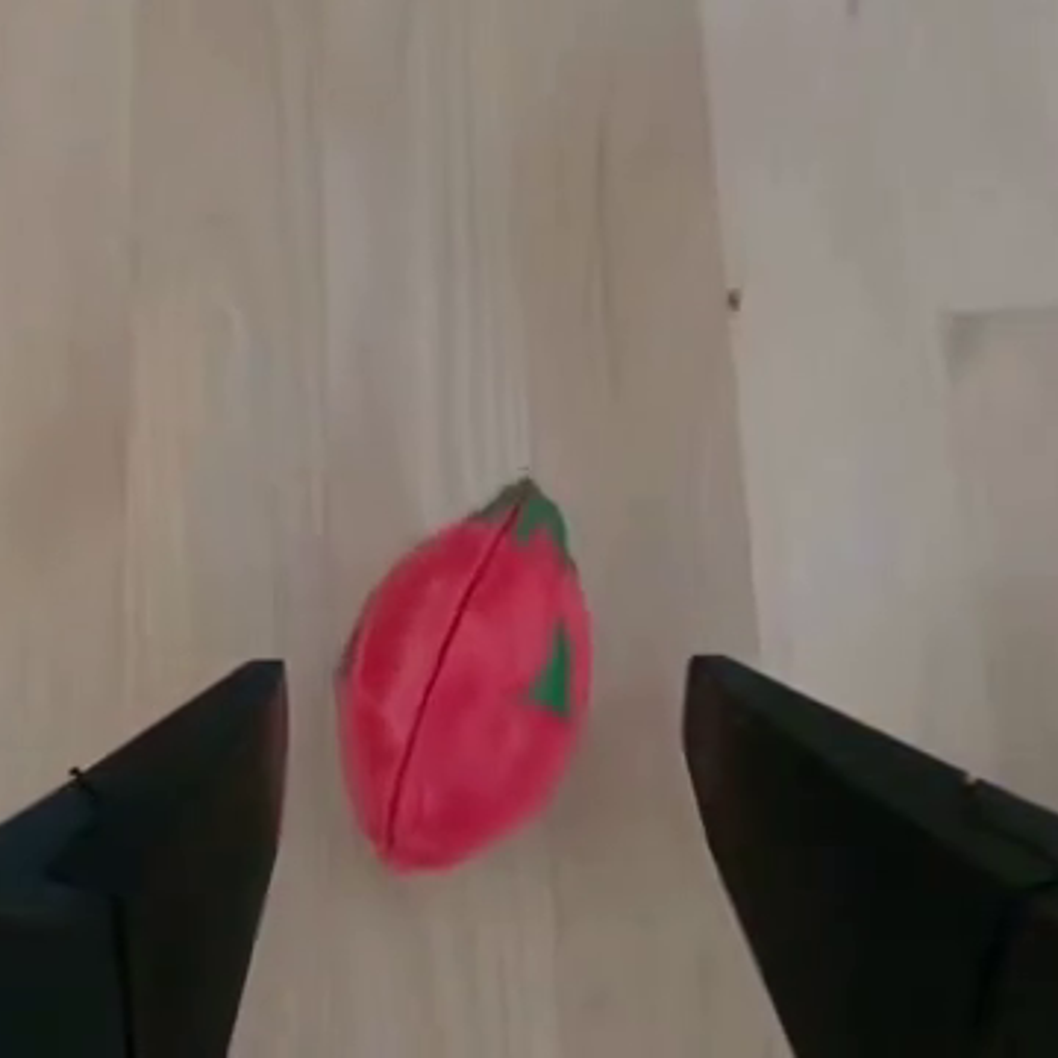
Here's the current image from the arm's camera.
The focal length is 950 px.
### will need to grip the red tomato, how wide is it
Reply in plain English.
Roughly 0.046m.

